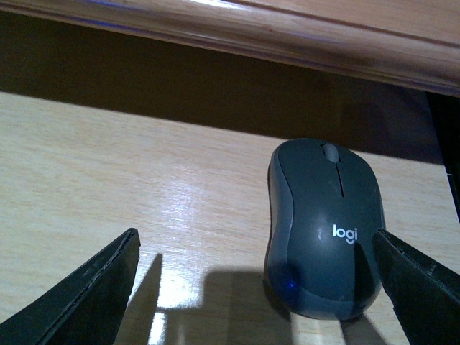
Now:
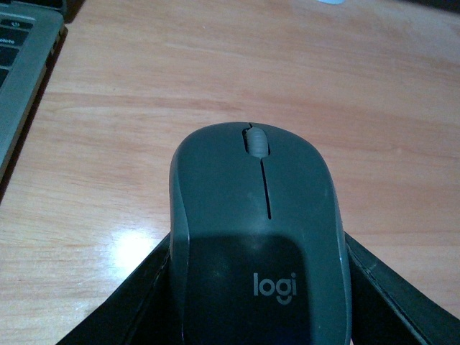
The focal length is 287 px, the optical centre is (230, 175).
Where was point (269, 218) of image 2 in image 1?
moved
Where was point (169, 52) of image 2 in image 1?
out of view
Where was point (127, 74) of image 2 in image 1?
out of view
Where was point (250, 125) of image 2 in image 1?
on the gripper
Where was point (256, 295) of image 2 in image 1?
moved
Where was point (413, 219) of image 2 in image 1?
out of view
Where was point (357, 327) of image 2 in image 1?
on the gripper
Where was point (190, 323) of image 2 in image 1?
moved
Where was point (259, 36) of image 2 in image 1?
out of view
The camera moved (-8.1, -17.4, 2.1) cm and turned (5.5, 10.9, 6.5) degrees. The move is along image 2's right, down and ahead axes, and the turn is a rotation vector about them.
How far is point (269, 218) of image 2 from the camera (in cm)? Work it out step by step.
Match in image 1: it moved, so can't triangulate
Depth ≈ 8.0 cm
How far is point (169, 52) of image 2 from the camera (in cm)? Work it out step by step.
Match in image 1: out of view, so can't triangulate
Depth ≈ 22.3 cm
